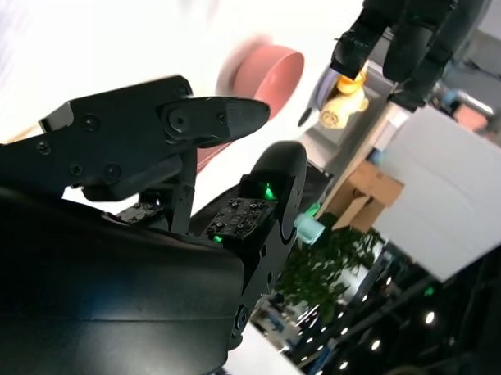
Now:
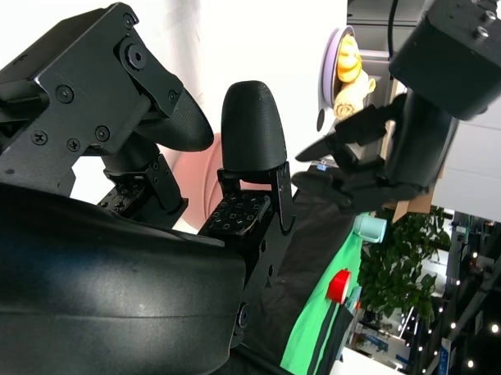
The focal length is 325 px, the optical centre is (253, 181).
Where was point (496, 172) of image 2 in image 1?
[436, 221]
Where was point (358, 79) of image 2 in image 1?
[354, 95]
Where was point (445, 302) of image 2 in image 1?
[346, 310]
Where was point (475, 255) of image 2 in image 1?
[388, 281]
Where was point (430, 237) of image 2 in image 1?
[359, 253]
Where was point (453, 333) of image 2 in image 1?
[341, 337]
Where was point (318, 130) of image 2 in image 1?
[299, 126]
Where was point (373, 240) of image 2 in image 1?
[306, 240]
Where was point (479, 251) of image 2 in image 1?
[393, 279]
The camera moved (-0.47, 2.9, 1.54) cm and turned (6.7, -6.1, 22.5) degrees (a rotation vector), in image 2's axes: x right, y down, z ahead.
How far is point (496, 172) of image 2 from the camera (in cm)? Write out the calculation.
In image 1: (436, 221)
Lens distortion: small
With the camera's turn undone = (436, 221) rotated by (-6.7, 6.1, -22.5) degrees = (495, 177)
Shift in y = 177 - 172 = 5 px, too small to triangulate
Depth ≈ 187.9 cm
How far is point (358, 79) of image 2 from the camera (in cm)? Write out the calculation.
In image 1: (354, 95)
Lens distortion: small
With the camera's turn undone = (354, 95) rotated by (-6.7, 6.1, -22.5) degrees = (355, 93)
Shift in y = 93 - 79 = 14 px
Pixels from centre = 93 - 181 = -88 px
Depth = (focal length · move down - pixels from centre · move ahead) / shift = (325 · 2.9 - (-88) · 1.54) / 14 = (942.5 - (-135.52)) / 14 = 1078.02 / 14 = 77.0 cm
